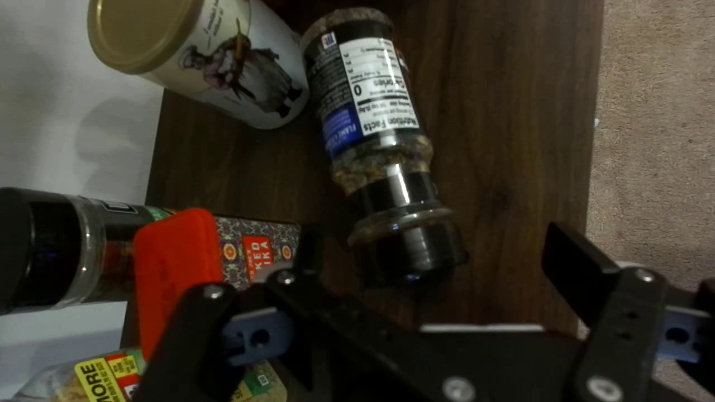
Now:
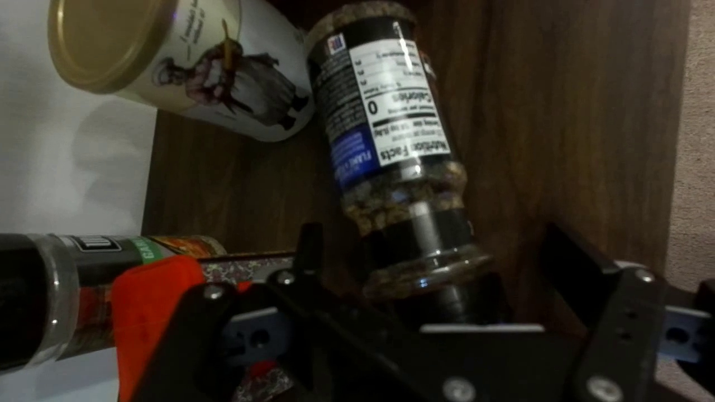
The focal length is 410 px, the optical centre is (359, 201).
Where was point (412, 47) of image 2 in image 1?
[389, 45]
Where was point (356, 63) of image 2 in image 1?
[345, 56]
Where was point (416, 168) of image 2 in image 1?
[392, 138]
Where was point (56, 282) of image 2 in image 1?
[87, 235]
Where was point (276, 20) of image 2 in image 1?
[277, 23]
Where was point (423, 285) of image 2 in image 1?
[395, 227]
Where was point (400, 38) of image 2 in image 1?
[380, 37]
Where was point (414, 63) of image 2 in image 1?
[391, 57]
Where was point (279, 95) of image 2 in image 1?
[278, 85]
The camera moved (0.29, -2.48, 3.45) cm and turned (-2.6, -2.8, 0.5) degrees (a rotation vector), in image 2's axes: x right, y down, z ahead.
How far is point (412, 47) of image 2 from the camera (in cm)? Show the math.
In image 1: (389, 45)
Lens distortion: small
With the camera's turn undone = (389, 45) rotated by (2.6, 2.8, -0.5) degrees = (409, 22)
Disparity in y = 22 - 47 = -25 px
Pixels from centre = 22 - 201 = -179 px
Depth = (focal length * move down - pixels from centre * move ahead) / disparity = (410 * (-2.48) - (-179) * 3.45) / (-25) = (-1016.8 - (-617.55)) / (-25) = -399.25 / (-25) = 16.0 cm
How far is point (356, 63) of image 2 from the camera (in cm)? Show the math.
In image 1: (345, 56)
Lens distortion: small
With the camera's turn undone = (345, 56) rotated by (2.6, 2.8, -0.5) degrees = (364, 35)
Disparity in y = 35 - 63 = -28 px
Pixels from centre = 35 - 201 = -166 px
Depth = (focal length * move down - pixels from centre * move ahead) / disparity = (410 * (-2.48) - (-166) * 3.45) / (-28) = (-1016.8 - (-572.7)) / (-28) = -444.1 / (-28) = 15.9 cm
